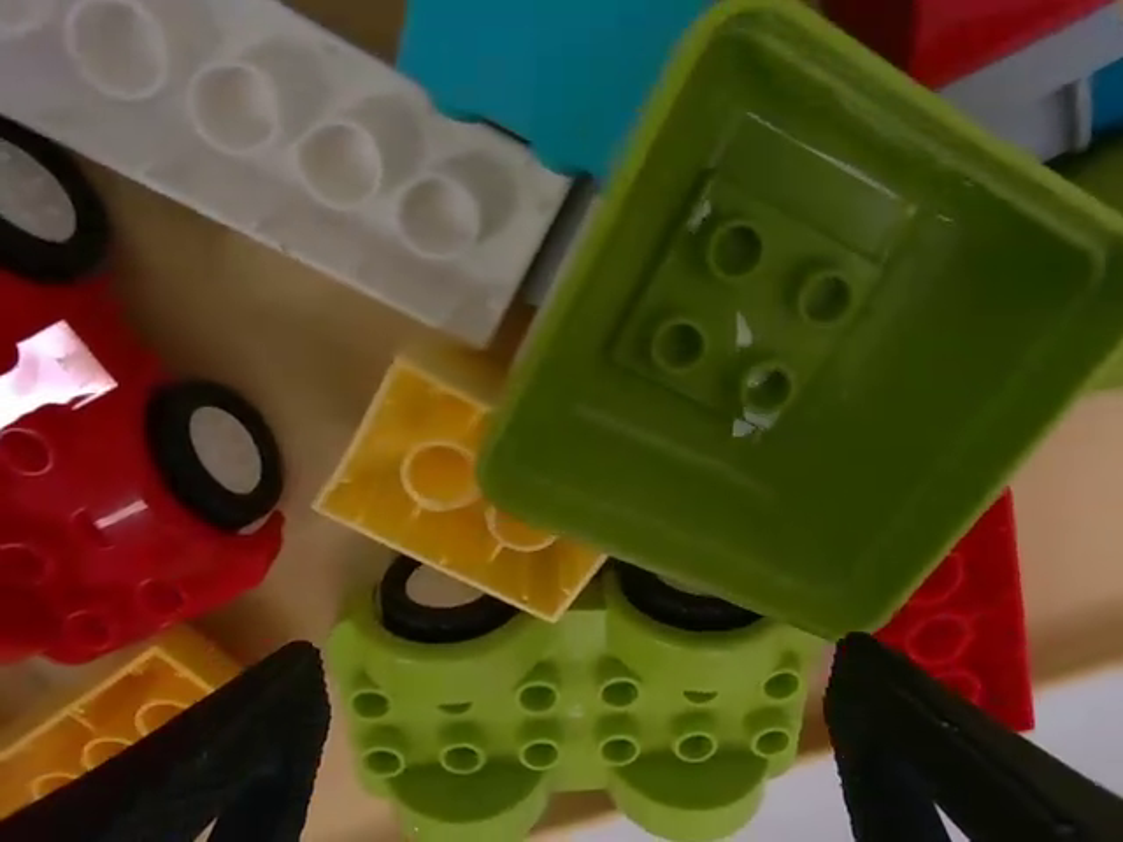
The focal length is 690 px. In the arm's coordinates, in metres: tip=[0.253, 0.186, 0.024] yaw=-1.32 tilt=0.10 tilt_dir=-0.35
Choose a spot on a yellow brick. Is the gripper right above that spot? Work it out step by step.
Yellow brick: pixel (460, 493)
Spot straight below the gripper: (570, 557)
Offset right in the picture ~ -0.019 m
Offset up in the picture ~ 0.013 m
Picture right, in the arm's axes = (cos(yaw), sin(yaw)) = (cos(-1.32), sin(-1.32)) = (0.248, -0.969)
Picture up, in the arm's axes = (-sin(yaw), cos(yaw)) = (0.969, 0.248)
Move = offset right * picture right + offset up * picture up = -0.019 * (0.248, -0.969) + 0.013 * (0.969, 0.248) = (0.008, 0.022) m
New position = tip + move = (0.253, 0.186) + (0.008, 0.022) = (0.261, 0.208) m
Length of the move = sqrt(0.008**2 + 0.022**2) = 0.023 m
Lined up (within 0.02 m)? 0.023 >= 0.02, so no
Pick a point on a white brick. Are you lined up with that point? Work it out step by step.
White brick: pixel (290, 132)
Spot straight below the gripper: (570, 557)
Offset right in the picture ~ -0.042 m
Offset up in the picture ~ 0.071 m
Picture right, in the arm's axes = (cos(yaw), sin(yaw)) = (cos(-1.32), sin(-1.32)) = (0.248, -0.969)
Picture up, in the arm's axes = (-sin(yaw), cos(yaw)) = (0.969, 0.248)
Move = offset right * picture right + offset up * picture up = -0.042 * (0.248, -0.969) + 0.071 * (0.969, 0.248) = (0.058, 0.058) m
New position = tip + move = (0.253, 0.186) + (0.058, 0.058) = (0.311, 0.244) m
Length of the move = sqrt(0.058**2 + 0.058**2) = 0.082 m
Lined up (within 0.02 m)? 0.082 >= 0.02, so no
